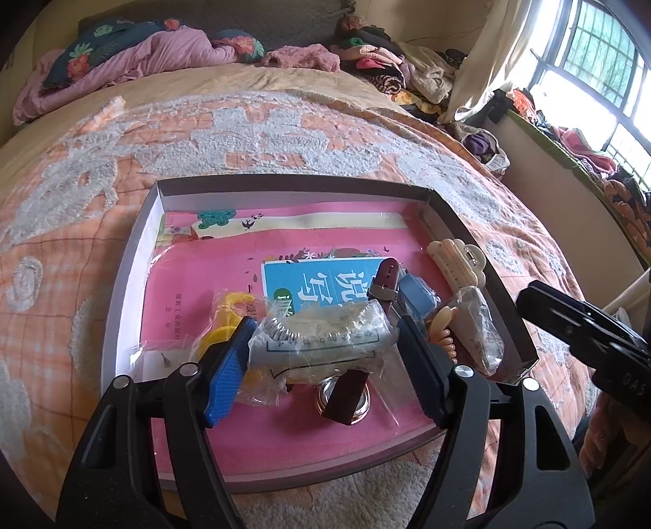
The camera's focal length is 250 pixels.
Relative to the dark red strap at column 346, row 397, the shallow box at column 134, row 261 is further back by 2.4 cm.
When point column 174, row 145 and point column 253, row 308 are compared by distance to the camera, the closer is point column 253, row 308.
Along the camera's viewing axis, point column 333, row 208 is 24.9 cm out.
From the viewpoint of this photo, point column 184, row 89 is 52.7 cm away.
The photo places point column 128, row 143 at a depth of 27.6 cm.
The real-world distance between the dark red strap at column 346, row 397 and the shallow box at column 134, row 261 is approximately 16.3 cm.
Comparing point column 122, row 341 with point column 319, row 142, the nearer to the camera is point column 122, row 341.
